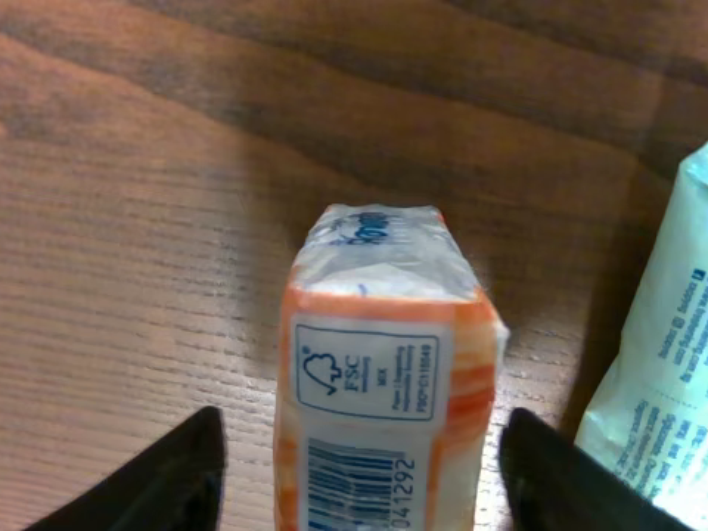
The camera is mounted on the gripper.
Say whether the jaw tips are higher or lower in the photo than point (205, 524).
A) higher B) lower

A) higher

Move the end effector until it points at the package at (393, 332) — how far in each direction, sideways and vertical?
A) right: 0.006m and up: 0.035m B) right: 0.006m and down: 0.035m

A) right: 0.006m and up: 0.035m

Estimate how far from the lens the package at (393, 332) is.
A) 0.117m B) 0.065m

B) 0.065m

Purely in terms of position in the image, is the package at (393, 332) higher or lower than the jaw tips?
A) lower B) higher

B) higher

